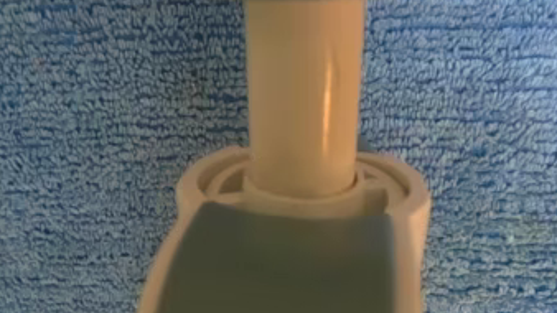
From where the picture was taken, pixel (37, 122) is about 0.147 m away.
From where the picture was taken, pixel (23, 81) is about 0.145 m away.
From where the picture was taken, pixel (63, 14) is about 0.138 m away.
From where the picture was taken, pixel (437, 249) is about 0.143 m away.
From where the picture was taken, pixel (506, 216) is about 0.139 m away.
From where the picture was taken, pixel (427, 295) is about 0.146 m away.
